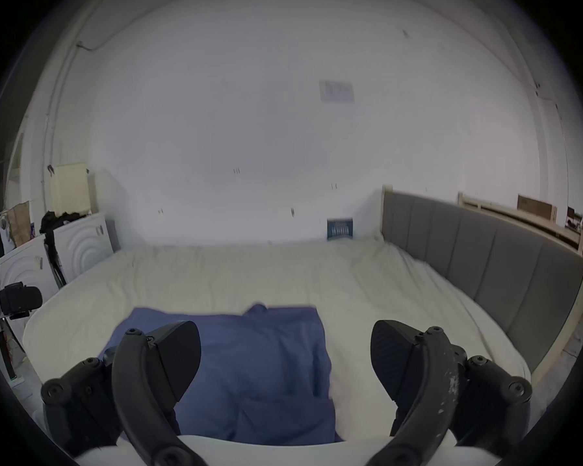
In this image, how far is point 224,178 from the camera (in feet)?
3.629

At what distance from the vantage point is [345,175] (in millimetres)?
1118

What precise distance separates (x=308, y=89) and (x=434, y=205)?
3.259ft

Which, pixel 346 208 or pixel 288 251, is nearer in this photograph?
pixel 288 251

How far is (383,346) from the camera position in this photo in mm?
80

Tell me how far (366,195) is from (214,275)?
1024 mm

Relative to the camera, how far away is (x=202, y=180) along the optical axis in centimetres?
110.4

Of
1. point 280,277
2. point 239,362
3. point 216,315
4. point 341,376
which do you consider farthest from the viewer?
point 280,277

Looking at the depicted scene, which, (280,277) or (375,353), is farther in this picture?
(280,277)

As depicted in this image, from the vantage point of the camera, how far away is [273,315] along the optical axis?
477 mm

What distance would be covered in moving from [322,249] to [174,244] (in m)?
1.081

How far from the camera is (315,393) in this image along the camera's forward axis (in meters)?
0.272

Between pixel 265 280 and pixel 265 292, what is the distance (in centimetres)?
8.3

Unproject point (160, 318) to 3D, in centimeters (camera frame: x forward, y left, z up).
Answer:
(45.2, 41.9, -27.1)

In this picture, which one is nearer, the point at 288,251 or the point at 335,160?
the point at 288,251

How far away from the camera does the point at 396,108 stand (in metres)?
0.973

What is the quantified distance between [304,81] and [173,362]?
4.475 feet

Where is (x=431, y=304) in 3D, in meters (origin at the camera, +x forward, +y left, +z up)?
(0.437, -0.437, -0.218)

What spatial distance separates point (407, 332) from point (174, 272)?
94.3 centimetres

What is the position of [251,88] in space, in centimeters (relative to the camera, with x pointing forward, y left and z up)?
(94.0, 25.4, 93.6)

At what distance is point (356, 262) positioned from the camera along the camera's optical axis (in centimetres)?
79.1

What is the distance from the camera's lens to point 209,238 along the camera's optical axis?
3.962ft

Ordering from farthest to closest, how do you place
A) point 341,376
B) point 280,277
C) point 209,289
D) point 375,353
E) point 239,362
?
point 280,277 > point 209,289 > point 239,362 > point 341,376 > point 375,353
